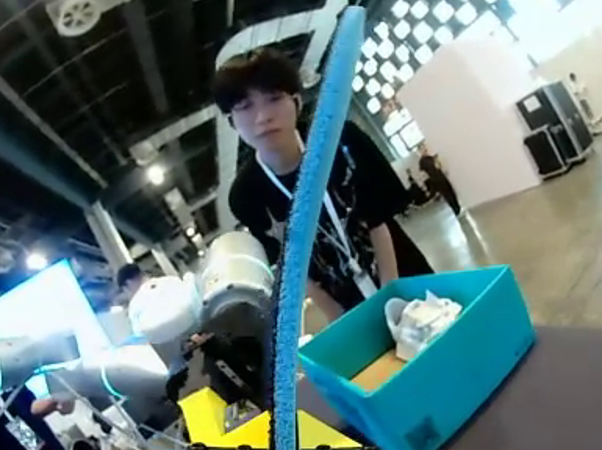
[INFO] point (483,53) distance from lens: 177.9 inches
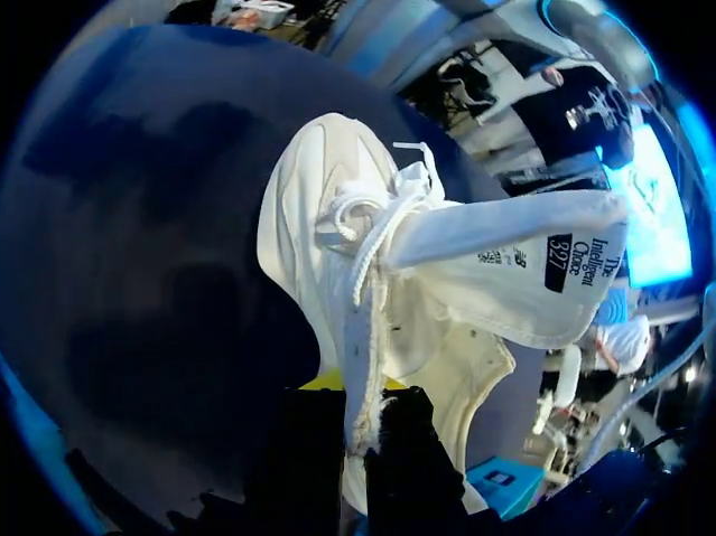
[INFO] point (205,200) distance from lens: 7.3 inches
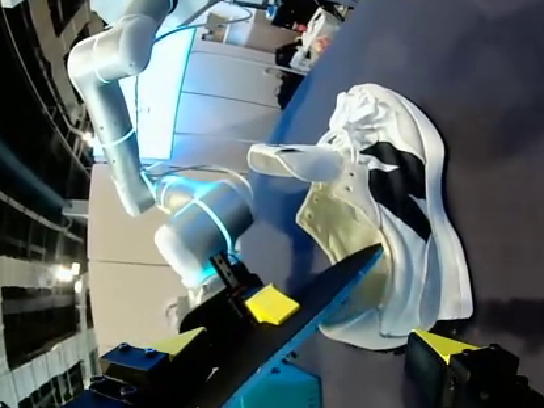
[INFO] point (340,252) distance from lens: 9.5 inches
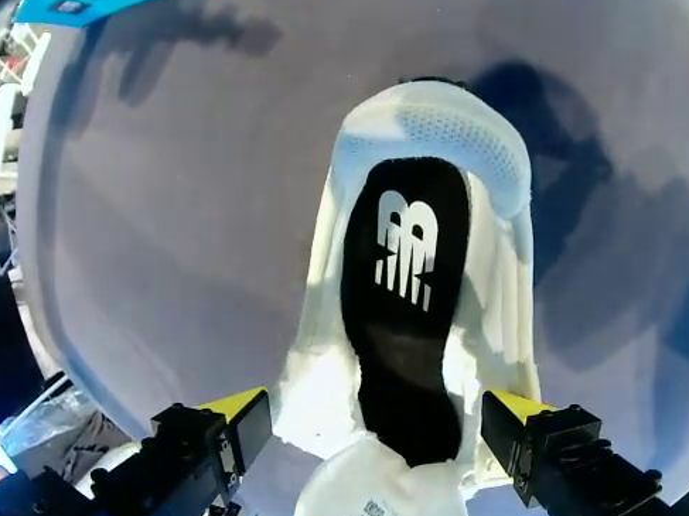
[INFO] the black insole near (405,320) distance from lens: 5.8 inches
